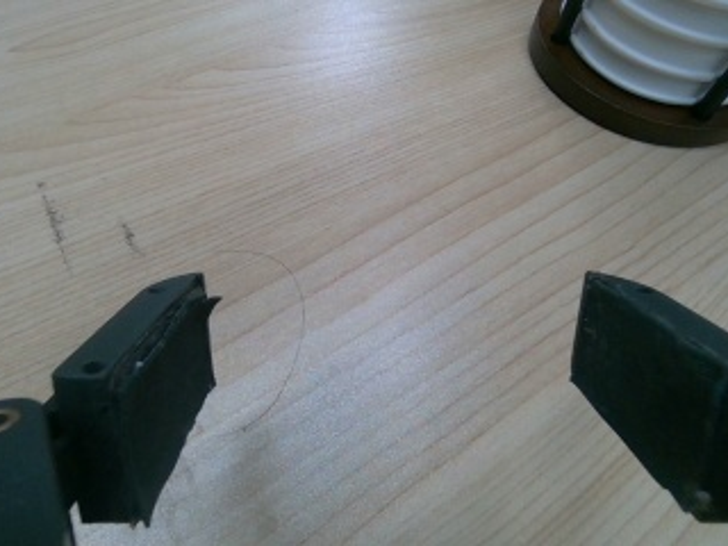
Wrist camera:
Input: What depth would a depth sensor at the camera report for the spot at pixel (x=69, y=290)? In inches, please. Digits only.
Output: 6.0
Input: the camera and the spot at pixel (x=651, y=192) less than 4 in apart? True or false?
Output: False.
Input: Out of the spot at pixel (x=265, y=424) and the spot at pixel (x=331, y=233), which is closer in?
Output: spot at pixel (x=265, y=424)
